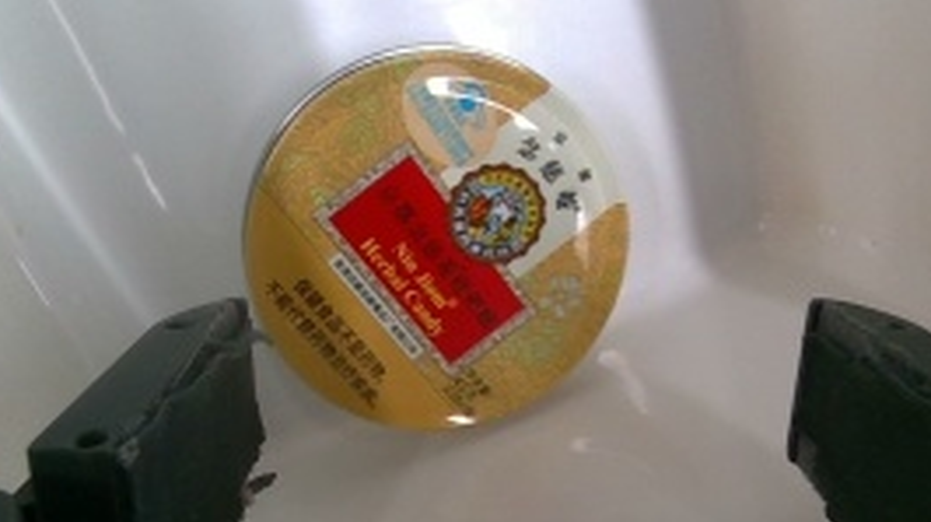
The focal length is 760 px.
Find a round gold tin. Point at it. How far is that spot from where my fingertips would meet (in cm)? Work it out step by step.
Where the fingertips would meet: pixel (524, 348), depth ~ 11.2 cm
Round gold tin: pixel (435, 236), depth ~ 13.3 cm
Ahead = object depth - fingertip depth = 13.3 - 11.2 = 2.1 cm
Right of the fingertips ~ -1.4 cm
Down from the fingertips ~ -1.8 cm
Distance = sqrt(ahead**2 + right**2 + down**2) = sqrt(2.1**2 + (-1.4)**2 + (-1.8)**2) = 3.1 cm
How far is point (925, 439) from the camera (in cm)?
7.4
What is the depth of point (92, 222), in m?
0.146
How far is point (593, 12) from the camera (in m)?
0.151
